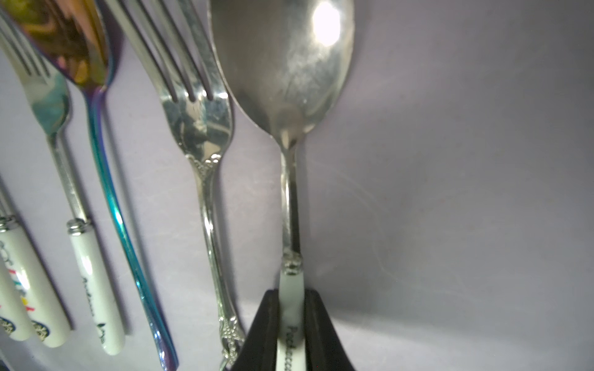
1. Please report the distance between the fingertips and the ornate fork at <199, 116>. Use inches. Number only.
3.3
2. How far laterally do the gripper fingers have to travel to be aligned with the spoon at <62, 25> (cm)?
7.2 left
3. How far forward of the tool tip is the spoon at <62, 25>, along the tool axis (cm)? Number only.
1.5
